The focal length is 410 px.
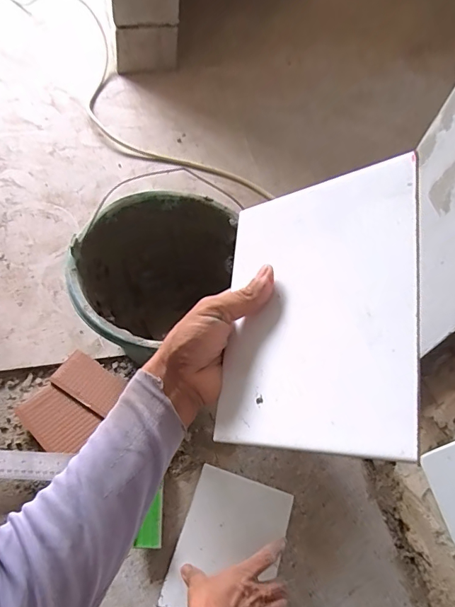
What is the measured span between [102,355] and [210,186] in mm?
479

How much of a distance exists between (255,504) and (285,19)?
4.402ft

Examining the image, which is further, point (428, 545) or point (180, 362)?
point (428, 545)

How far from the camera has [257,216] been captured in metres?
0.369

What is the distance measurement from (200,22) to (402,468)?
44.08 inches

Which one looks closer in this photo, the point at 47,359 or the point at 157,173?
the point at 47,359

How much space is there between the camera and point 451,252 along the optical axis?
1.423 feet

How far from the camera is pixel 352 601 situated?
52.6 cm

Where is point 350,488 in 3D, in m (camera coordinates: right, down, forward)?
(0.181, 0.280, 0.611)

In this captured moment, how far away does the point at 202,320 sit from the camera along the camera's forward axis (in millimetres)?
309

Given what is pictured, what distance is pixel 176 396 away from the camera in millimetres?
313

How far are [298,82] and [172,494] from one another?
1.046m

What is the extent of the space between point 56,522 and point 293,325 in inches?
8.82

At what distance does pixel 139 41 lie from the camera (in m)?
1.089

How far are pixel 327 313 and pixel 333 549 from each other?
0.434 meters

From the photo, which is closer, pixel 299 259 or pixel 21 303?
pixel 299 259

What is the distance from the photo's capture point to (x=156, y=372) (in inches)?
12.48

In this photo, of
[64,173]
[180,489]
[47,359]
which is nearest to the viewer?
[180,489]

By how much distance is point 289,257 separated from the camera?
33.8cm

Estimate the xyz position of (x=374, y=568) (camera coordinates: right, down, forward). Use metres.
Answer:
(0.202, 0.370, 0.555)

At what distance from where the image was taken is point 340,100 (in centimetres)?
113.7

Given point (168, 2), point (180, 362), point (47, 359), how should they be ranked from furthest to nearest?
1. point (168, 2)
2. point (47, 359)
3. point (180, 362)

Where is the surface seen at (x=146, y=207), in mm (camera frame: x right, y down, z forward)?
(-127, -141, 648)
